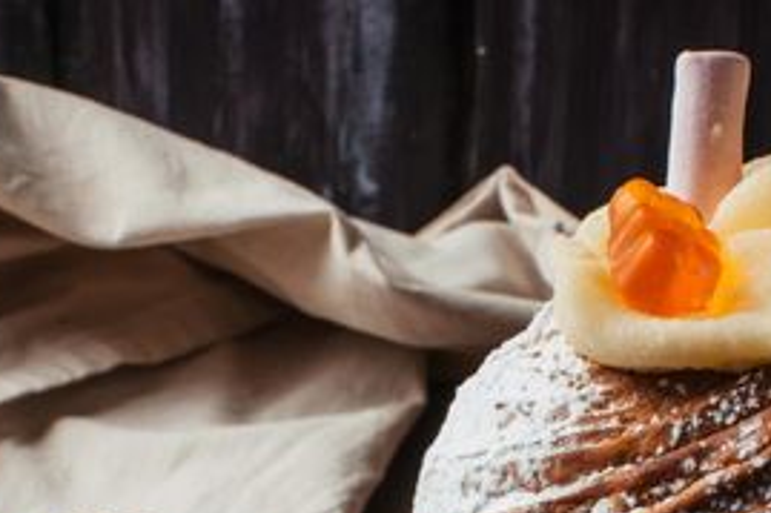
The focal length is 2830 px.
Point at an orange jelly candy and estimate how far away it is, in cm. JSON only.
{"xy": [660, 250], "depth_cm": 35.5}
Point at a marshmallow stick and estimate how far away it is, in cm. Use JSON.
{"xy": [706, 127], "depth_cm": 37.8}
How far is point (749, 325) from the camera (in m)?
0.351
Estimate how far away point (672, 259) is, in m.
0.356
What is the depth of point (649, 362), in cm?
35.6
